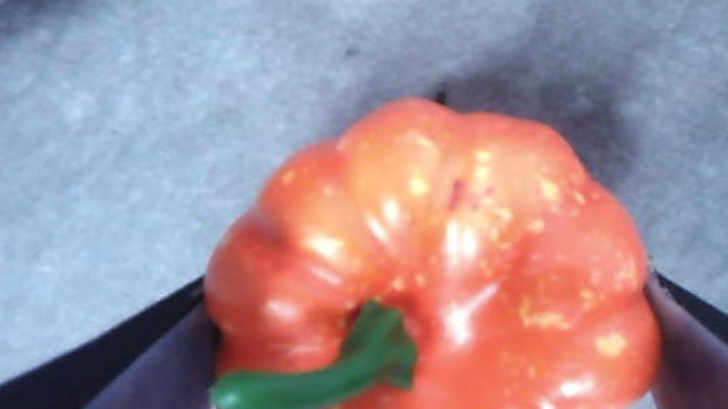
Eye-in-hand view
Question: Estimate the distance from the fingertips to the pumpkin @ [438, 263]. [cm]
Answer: 3.4 cm.

